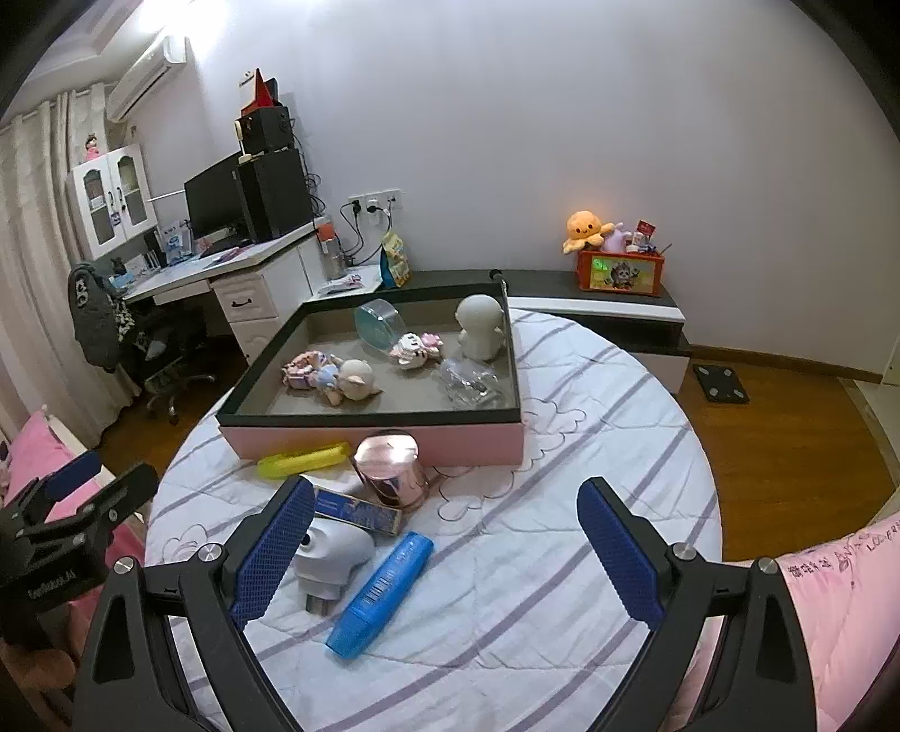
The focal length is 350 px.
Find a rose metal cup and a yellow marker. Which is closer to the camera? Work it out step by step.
Rose metal cup: pixel (391, 468), depth ≈ 22.8 cm
Yellow marker: pixel (304, 460), depth ≈ 26.4 cm
Comparison: 22.8 < 26.4
Closer to the camera: rose metal cup
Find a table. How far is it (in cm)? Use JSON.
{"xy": [563, 507], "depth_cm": 23.0}
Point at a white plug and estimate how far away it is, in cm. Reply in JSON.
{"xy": [332, 555], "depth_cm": 18.3}
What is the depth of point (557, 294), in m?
1.172
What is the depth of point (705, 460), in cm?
23.6
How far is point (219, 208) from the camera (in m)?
1.295
